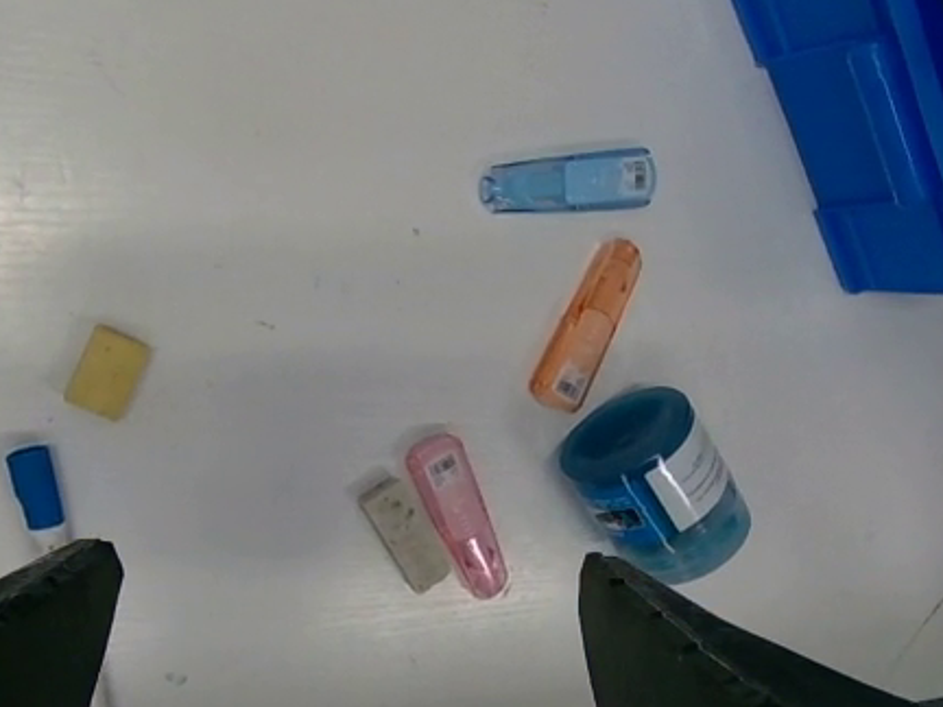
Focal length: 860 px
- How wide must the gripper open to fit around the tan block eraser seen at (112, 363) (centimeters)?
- 2.3 centimeters
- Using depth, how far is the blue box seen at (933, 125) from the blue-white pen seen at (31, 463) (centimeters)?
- 39.0 centimeters
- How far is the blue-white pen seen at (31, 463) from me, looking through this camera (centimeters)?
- 33.0 centimeters
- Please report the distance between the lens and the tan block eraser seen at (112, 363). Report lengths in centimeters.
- 33.2 centimeters
